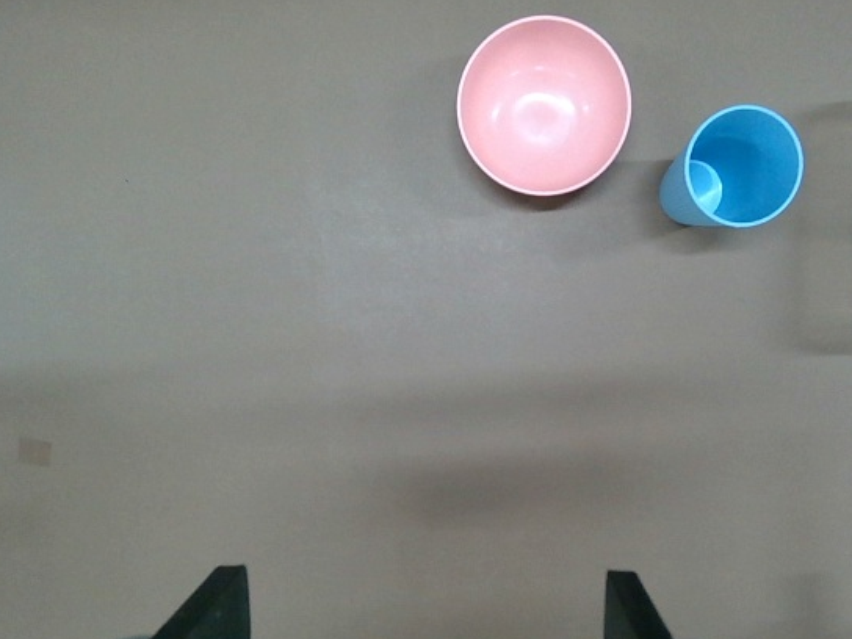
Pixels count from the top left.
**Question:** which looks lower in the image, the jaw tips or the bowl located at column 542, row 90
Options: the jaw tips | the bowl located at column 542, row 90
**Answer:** the jaw tips

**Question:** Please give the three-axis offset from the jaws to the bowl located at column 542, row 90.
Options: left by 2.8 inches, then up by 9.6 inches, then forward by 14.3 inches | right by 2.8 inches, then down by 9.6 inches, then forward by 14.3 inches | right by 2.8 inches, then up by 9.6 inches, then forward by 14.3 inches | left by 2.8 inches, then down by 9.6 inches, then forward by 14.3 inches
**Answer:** right by 2.8 inches, then up by 9.6 inches, then forward by 14.3 inches

